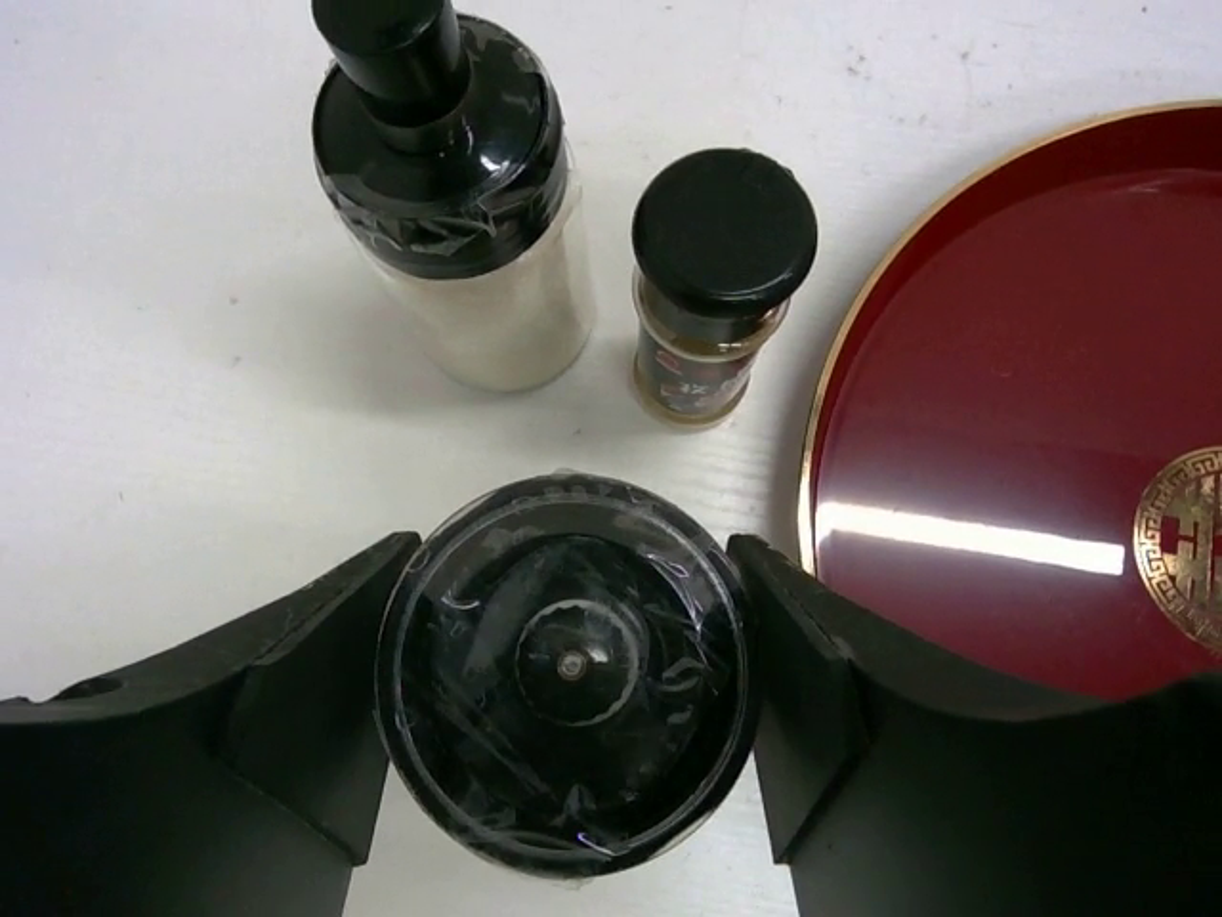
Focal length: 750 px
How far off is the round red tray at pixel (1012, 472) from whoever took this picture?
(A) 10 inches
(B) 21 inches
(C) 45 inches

(A)

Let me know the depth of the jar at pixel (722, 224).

6 inches

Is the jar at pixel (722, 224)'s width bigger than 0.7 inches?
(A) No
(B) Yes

(B)

